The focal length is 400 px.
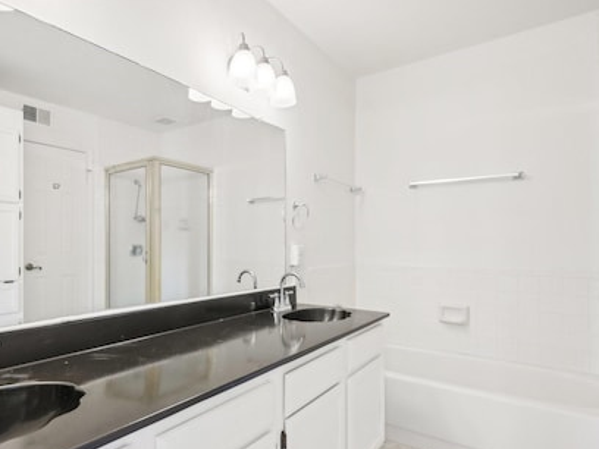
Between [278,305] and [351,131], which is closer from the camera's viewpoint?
[278,305]

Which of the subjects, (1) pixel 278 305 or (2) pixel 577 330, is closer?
(1) pixel 278 305

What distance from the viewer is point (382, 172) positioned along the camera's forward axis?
3473mm

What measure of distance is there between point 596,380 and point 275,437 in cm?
232

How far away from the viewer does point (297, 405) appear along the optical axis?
143 centimetres

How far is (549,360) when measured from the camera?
288 cm

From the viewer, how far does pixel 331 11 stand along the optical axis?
8.46 feet

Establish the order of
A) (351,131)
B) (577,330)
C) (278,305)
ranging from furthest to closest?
(351,131), (577,330), (278,305)

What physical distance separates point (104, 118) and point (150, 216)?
431 millimetres

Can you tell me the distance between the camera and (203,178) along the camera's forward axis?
77.5 inches

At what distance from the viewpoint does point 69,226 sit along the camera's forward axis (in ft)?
4.28

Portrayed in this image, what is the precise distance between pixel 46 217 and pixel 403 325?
2785mm

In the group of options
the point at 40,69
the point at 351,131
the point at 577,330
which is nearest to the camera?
the point at 40,69

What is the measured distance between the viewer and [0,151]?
111 cm

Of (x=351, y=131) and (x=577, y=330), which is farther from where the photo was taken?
(x=351, y=131)

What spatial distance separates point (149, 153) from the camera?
1.64 m

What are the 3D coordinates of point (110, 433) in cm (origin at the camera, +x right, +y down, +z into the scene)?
(-37, 41, 73)

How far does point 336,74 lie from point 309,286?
1.70 m

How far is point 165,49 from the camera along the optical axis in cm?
170

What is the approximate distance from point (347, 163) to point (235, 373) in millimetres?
2515

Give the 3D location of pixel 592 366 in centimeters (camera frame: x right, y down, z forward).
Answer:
(175, 88, 277)

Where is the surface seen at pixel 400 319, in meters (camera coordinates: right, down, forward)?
(0.77, 0.76, 3.35)

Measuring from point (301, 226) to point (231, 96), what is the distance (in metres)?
0.97
